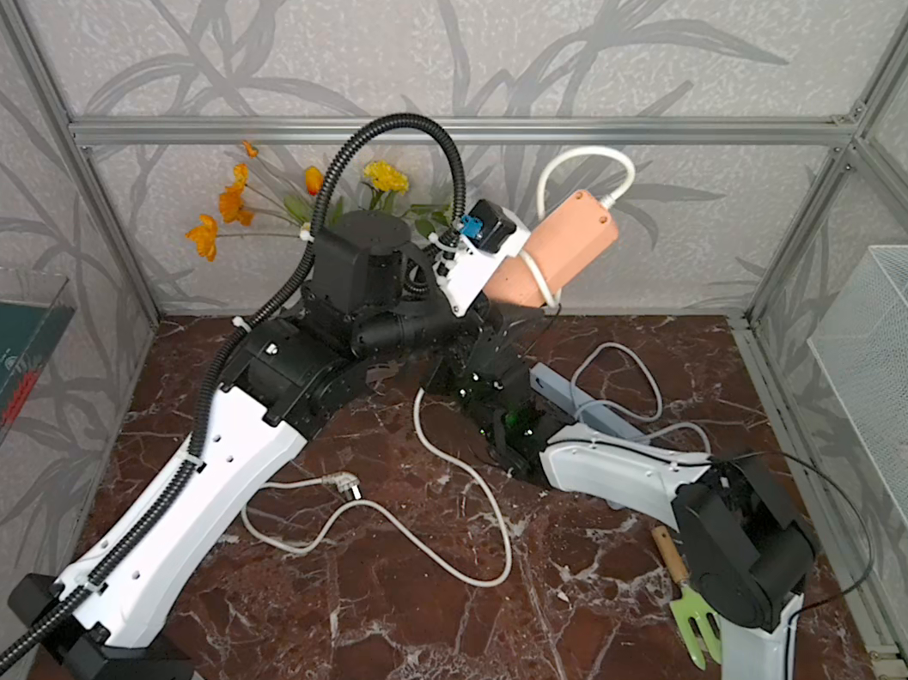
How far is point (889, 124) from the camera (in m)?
0.92
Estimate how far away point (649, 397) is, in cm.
110.8
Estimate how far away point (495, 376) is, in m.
0.69
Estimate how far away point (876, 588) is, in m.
0.93
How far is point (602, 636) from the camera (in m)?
0.85
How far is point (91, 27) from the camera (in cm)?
86.0
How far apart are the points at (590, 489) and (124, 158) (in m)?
0.88
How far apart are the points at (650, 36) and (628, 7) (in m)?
0.06
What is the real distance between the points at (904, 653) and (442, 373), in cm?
75.0
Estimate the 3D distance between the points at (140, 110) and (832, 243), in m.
1.13
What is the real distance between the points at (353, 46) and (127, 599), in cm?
77.5
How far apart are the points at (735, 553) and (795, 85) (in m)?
0.77
